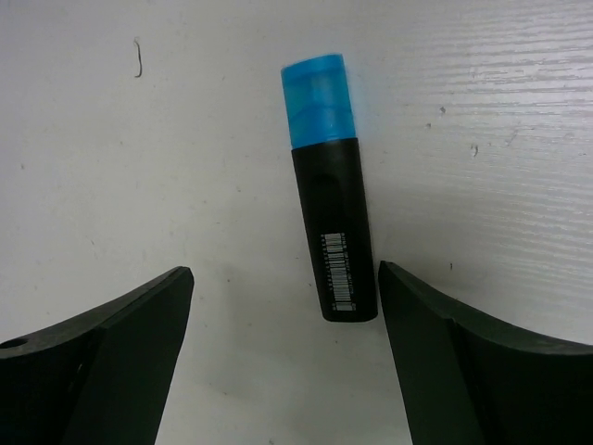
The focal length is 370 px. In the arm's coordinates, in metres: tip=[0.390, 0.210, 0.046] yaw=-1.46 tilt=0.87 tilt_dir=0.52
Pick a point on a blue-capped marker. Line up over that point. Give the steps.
Blue-capped marker: pixel (326, 155)
Where the gripper would land: (304, 264)
Gap right in the picture ≈ 0.018 m
Gap up in the picture ≈ 0.046 m
Picture right, in the arm's axes = (cos(yaw), sin(yaw)) = (cos(-1.46), sin(-1.46)) = (0.111, -0.994)
Picture up, in the arm's axes = (-sin(yaw), cos(yaw)) = (0.994, 0.111)
Move = gap right * picture right + gap up * picture up = 0.018 * (0.111, -0.994) + 0.046 * (0.994, 0.111) = (0.048, -0.013) m
Goal = tip + move = (0.390, 0.210) + (0.048, -0.013) = (0.438, 0.197) m
Distance to move = sqrt(0.048^2 + (-0.013)^2) = 0.050 m
Lined up already (within 0.02 m)? 0.050 >= 0.02, so no
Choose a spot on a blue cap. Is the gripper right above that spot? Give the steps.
Blue cap: pixel (313, 82)
Where the gripper would land: (304, 264)
Gap right in the picture ≈ 0.014 m
Gap up in the picture ≈ 0.073 m
Picture right, in the arm's axes = (cos(yaw), sin(yaw)) = (cos(-1.46), sin(-1.46)) = (0.111, -0.994)
Picture up, in the arm's axes = (-sin(yaw), cos(yaw)) = (0.994, 0.111)
Move = gap right * picture right + gap up * picture up = 0.014 * (0.111, -0.994) + 0.073 * (0.994, 0.111) = (0.074, -0.006) m
Goal = tip + move = (0.390, 0.210) + (0.074, -0.006) = (0.464, 0.204) m
Distance to move = sqrt(0.074^2 + (-0.006)^2) = 0.074 m
Lined up (within 0.02 m)? 0.074 >= 0.02, so no
